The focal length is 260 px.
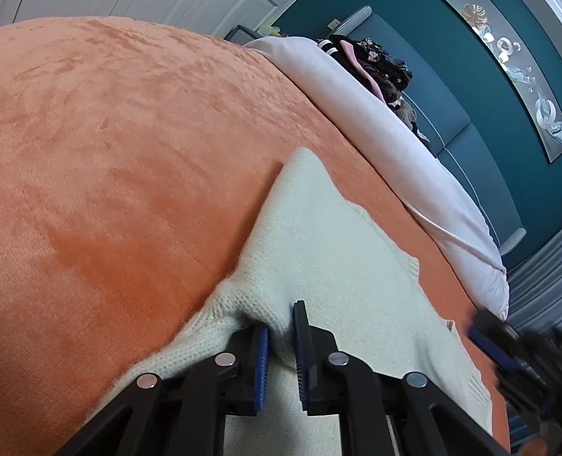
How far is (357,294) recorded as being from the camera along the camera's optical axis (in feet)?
0.56

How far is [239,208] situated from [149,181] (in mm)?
54

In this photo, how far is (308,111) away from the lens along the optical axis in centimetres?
47.8

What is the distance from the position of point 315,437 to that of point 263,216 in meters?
0.12

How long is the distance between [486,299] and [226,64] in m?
1.32

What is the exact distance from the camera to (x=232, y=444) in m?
0.06

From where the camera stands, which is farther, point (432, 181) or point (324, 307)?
point (432, 181)

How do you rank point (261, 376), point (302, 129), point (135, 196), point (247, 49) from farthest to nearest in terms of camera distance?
point (247, 49) → point (302, 129) → point (135, 196) → point (261, 376)

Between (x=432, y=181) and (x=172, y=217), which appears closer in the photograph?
(x=172, y=217)

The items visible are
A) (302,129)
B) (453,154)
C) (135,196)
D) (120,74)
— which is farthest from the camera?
(453,154)

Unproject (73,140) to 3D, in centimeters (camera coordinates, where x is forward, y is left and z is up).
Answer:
(8.6, 9.7, 4.3)

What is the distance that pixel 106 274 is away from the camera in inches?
2.84

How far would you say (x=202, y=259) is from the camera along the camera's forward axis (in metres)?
0.11

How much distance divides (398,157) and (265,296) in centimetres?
64.0

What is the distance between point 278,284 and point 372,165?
2.026 ft

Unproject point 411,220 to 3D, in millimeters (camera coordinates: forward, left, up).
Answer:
(626, -349, 24)

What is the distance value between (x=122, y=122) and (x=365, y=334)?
19.9cm

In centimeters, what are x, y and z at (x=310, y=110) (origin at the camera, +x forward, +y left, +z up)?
(50.0, -6.1, 24.8)

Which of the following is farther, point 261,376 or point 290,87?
point 290,87

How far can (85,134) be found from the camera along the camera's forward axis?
93mm

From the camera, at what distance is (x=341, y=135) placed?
58.7cm

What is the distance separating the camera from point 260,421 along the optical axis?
0.252 ft

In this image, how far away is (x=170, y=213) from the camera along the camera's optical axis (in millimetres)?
108
